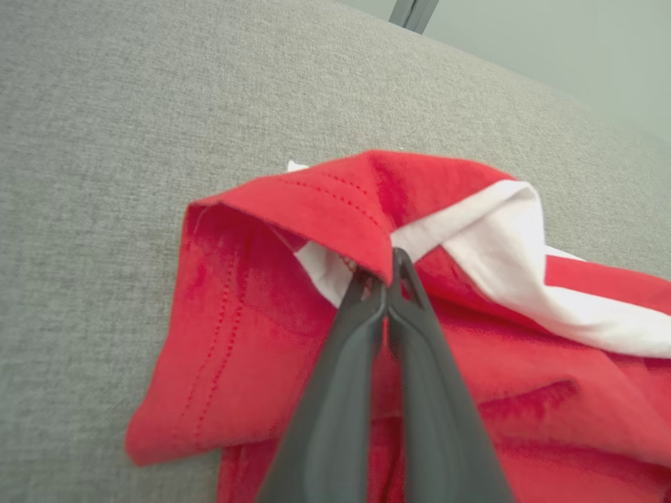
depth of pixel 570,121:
12 inches.
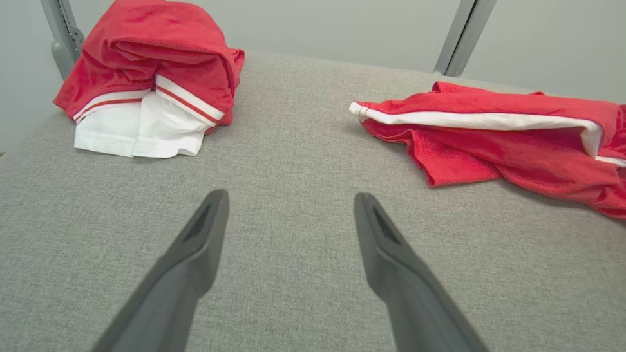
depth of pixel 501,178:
12 inches.
